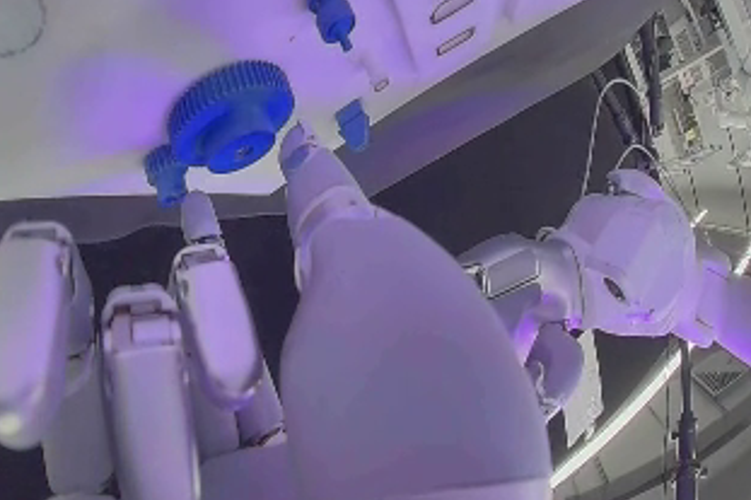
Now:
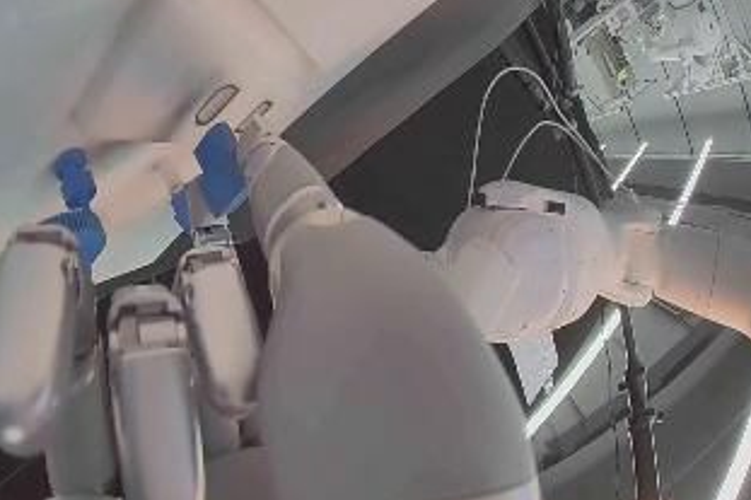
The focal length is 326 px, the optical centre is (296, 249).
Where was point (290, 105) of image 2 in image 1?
[470, 51]
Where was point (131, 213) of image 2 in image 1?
[305, 110]
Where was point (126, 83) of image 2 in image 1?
out of view
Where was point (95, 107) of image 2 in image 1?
out of view
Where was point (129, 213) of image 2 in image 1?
[304, 109]
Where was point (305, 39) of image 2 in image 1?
out of view
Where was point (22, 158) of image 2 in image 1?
out of view
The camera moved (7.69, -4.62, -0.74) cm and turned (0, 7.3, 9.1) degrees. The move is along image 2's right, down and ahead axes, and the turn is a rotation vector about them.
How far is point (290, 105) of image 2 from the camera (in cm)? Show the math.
Match in image 1: (470, 51)
Lens distortion: too large to triangulate
Depth by eye ~ 20.4 cm
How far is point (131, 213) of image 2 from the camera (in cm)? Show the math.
Match in image 1: (305, 110)
Lens distortion: too large to triangulate
Depth by eye ~ 19.4 cm
